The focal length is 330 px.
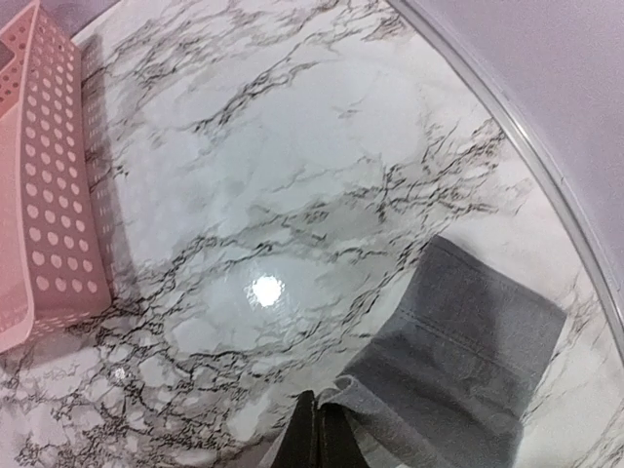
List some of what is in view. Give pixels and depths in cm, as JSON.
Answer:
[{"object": "sleeve", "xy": [468, 341], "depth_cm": 17.7}]

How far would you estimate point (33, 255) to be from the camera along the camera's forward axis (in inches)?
5.36

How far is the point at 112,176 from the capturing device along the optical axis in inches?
8.77

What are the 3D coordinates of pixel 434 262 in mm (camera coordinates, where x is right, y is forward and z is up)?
(72, 190, -18)

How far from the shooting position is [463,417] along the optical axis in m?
0.165

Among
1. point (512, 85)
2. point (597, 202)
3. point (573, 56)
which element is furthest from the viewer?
point (512, 85)

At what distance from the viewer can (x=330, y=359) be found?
18.7cm

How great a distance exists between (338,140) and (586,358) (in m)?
0.232

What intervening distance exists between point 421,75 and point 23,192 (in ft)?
0.882

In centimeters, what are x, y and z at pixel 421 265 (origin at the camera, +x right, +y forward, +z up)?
(6.4, 19.0, -2.0)

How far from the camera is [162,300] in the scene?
0.203 meters

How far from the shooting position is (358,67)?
21.6cm

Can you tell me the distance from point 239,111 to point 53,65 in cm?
17.3

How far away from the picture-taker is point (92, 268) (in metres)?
0.192

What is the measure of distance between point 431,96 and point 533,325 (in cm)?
16.8

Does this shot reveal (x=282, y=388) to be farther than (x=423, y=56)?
No

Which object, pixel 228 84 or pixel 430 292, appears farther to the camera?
pixel 228 84

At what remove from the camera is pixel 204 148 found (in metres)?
0.217
